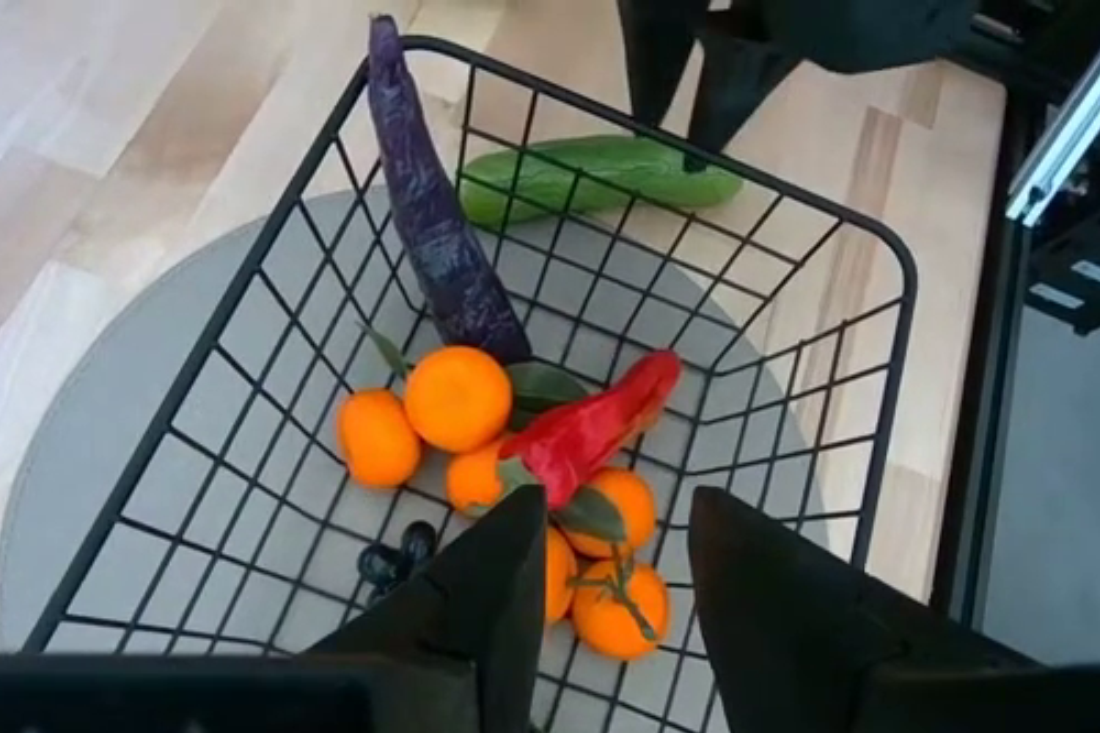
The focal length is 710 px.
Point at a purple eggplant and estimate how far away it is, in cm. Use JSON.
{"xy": [467, 298], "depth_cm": 31.9}
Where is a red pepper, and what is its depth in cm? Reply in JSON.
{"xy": [579, 432], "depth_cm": 30.3}
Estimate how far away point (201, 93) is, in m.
0.392
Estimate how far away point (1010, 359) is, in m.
0.435
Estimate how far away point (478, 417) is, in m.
0.305
